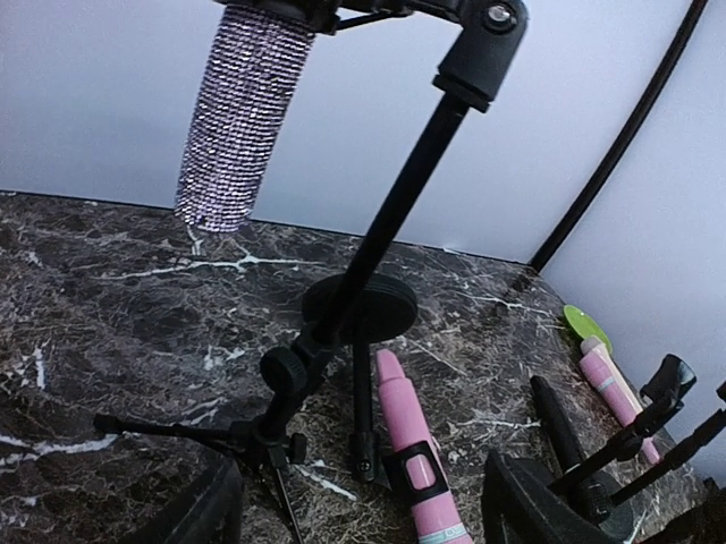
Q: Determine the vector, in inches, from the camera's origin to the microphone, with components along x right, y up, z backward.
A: (-1.3, 3.1, -4.7)
